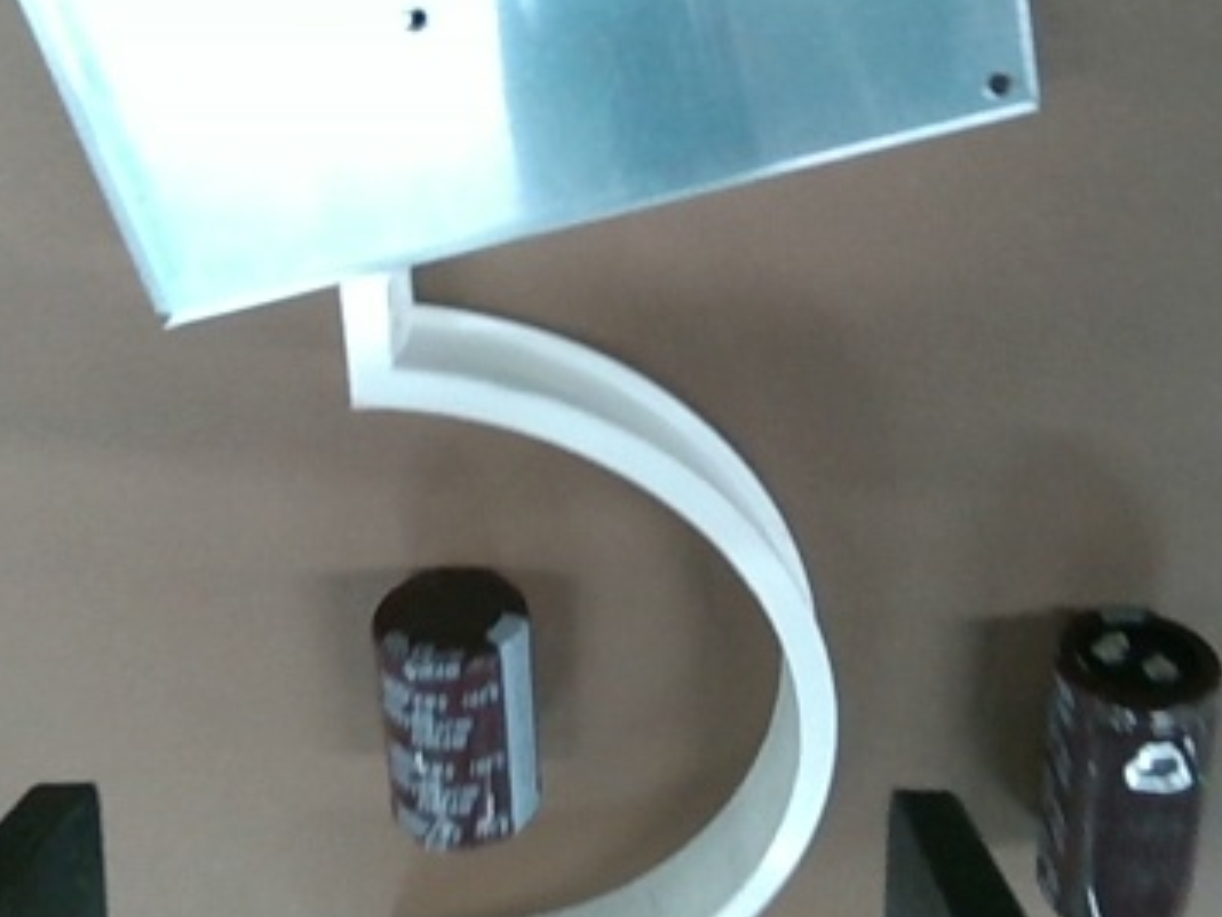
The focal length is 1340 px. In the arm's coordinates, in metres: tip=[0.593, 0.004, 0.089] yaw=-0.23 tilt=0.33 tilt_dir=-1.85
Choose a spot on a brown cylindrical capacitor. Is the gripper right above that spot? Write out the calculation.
Brown cylindrical capacitor: pixel (454, 619)
Spot straight below the gripper: (528, 474)
Offset right in the image ≈ -0.014 m
Offset up in the image ≈ -0.021 m
Image right, in the arm's axes = (cos(yaw), sin(yaw)) = (cos(-0.23), sin(-0.23)) = (0.974, -0.228)
Image up, in the arm's axes = (-sin(yaw), cos(yaw)) = (0.228, 0.974)
Move = offset right × image right + offset up × image up = -0.014 × (0.974, -0.228) + (-0.021) × (0.228, 0.974) = (-0.018, -0.017) m
Target = tip + move = (0.593, 0.004) + (-0.018, -0.017) = (0.575, -0.013) m
Length of the move = √((-0.018)² + (-0.017)²) = 0.025 m
Lined up (within 0.02 m)? 0.025 ≥ 0.02, so no
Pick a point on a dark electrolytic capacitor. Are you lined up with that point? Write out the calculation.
Dark electrolytic capacitor: pixel (1134, 671)
Spot straight below the gripper: (528, 474)
Offset right in the image ≈ 0.114 m
Offset up in the image ≈ -0.034 m
Image right, in the arm's axes = (cos(yaw), sin(yaw)) = (cos(-0.23), sin(-0.23)) = (0.974, -0.228)
Image up, in the arm's axes = (-sin(yaw), cos(yaw)) = (0.228, 0.974)
Move = offset right × image right + offset up × image up = 0.114 × (0.974, -0.228) + (-0.034) × (0.228, 0.974) = (0.103, -0.059) m
Target = tip + move = (0.593, 0.004) + (0.103, -0.059) = (0.696, -0.055) m
Length of the move = √(0.103² + (-0.059)²) = 0.119 m
Lined up (within 0.02 m)? 0.119 ≥ 0.02, so no
